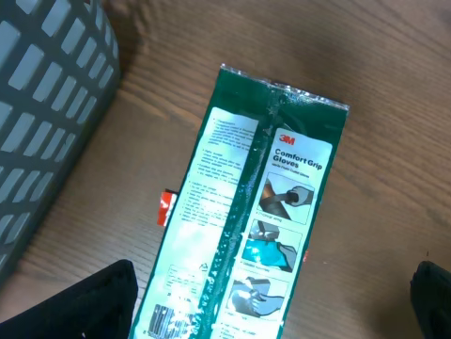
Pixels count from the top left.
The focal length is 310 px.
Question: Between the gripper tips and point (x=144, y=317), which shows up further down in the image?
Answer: point (x=144, y=317)

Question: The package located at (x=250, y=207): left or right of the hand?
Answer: left

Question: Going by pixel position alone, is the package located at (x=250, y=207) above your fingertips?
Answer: yes

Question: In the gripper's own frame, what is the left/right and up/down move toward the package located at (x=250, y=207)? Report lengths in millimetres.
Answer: 21 left, then 90 down

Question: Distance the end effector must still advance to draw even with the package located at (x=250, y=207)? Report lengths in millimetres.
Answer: 179

